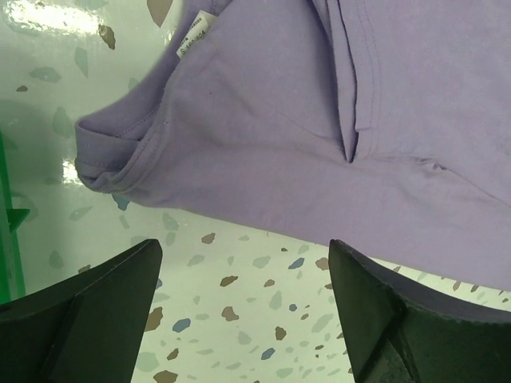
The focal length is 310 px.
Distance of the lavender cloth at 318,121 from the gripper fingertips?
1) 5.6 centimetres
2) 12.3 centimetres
2) 12.3 centimetres
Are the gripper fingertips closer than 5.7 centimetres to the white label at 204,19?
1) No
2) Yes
1) No
